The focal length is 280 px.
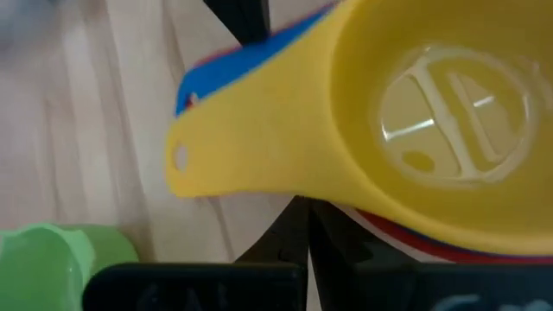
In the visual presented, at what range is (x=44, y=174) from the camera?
19.9 centimetres

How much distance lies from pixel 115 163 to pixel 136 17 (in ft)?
0.327

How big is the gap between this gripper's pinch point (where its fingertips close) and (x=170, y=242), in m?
0.087

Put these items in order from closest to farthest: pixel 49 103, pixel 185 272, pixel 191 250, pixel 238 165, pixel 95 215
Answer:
pixel 185 272
pixel 238 165
pixel 191 250
pixel 95 215
pixel 49 103

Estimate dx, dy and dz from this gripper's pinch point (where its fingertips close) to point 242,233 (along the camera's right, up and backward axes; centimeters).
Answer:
(-2.8, -1.9, -3.1)

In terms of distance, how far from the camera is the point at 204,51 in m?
0.164

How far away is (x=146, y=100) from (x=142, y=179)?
0.049 meters

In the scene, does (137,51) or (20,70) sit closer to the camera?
(137,51)

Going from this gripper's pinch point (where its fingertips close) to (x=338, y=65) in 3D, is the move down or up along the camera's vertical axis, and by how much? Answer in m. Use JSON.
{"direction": "up", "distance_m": 0.043}

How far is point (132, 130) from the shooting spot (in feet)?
0.575

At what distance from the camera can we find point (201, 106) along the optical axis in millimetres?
95

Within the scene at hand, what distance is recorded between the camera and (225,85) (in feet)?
0.296

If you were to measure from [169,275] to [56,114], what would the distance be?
0.229 m

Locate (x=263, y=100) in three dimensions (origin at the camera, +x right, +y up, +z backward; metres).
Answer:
(-0.004, 0.017, -0.081)

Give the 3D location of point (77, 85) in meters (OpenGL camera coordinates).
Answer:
(-0.144, 0.053, -0.200)

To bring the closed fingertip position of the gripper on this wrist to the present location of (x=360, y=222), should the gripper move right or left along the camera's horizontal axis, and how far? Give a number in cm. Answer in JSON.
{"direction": "right", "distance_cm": 2.6}

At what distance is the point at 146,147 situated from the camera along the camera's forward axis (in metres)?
0.170

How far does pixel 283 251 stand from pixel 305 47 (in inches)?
2.08

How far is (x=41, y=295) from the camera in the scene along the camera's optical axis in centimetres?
15.3

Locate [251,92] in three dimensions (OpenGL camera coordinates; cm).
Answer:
(-0.7, 2.0, -8.3)

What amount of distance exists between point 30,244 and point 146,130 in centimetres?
8.3

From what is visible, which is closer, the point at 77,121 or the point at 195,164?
the point at 195,164

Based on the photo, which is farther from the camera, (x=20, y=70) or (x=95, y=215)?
(x=20, y=70)

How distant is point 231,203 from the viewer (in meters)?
0.145

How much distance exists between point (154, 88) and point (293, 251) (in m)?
0.151

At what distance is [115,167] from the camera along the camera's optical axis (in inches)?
6.92

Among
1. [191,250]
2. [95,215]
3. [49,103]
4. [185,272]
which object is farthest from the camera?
[49,103]
